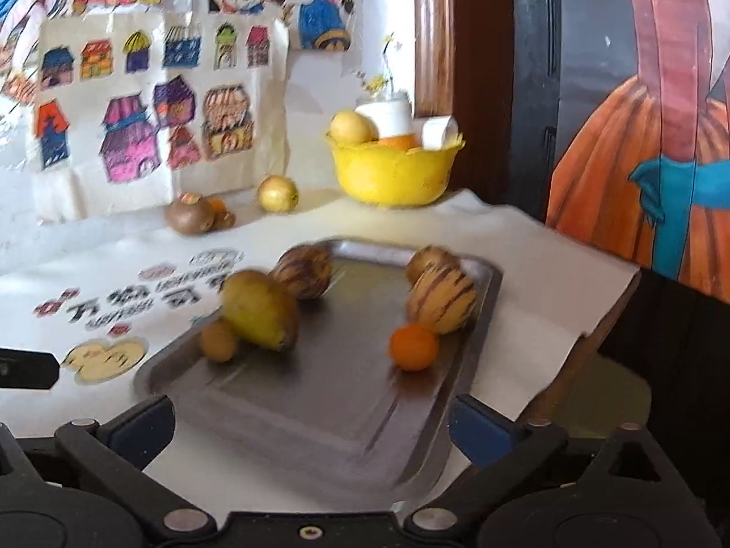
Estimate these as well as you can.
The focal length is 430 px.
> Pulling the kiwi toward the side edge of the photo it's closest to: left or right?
left
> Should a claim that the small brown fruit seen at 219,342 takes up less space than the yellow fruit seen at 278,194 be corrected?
no
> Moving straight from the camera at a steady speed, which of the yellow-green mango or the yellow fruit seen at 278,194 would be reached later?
the yellow fruit
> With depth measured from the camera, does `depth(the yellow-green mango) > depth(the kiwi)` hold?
no
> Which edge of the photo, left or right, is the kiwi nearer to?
left
